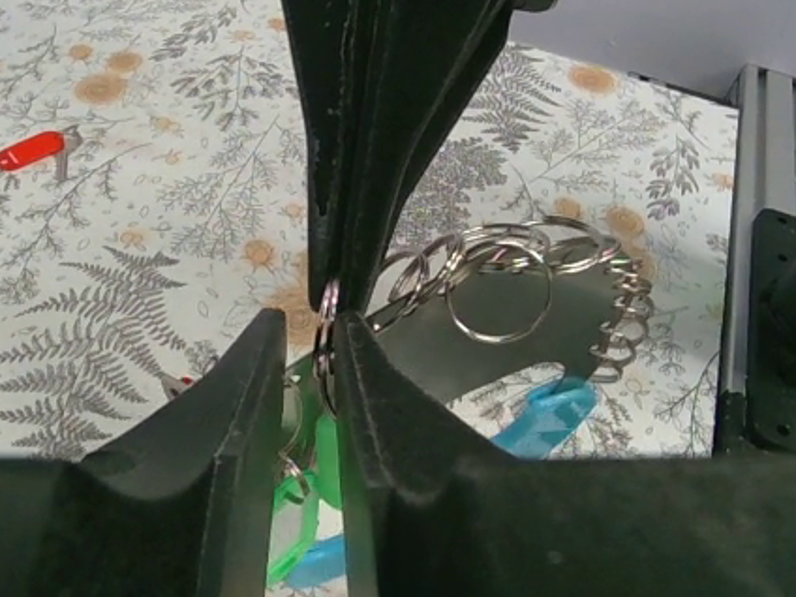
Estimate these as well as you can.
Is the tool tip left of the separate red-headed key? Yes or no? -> No
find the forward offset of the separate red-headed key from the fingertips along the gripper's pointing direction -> 294 millimetres
